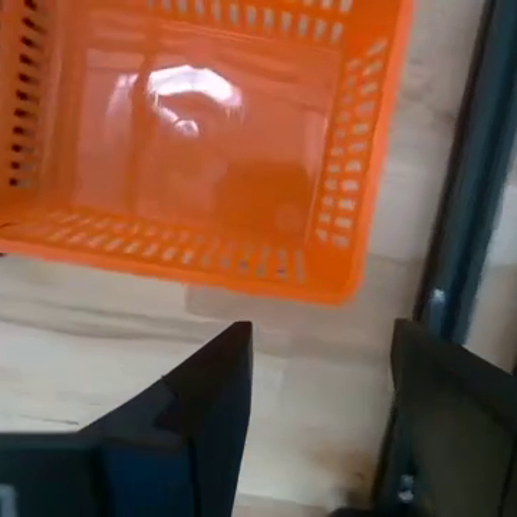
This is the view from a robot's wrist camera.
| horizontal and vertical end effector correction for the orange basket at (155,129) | left by 2.7 inches, up by 1.5 inches |
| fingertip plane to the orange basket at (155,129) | 4.9 inches |
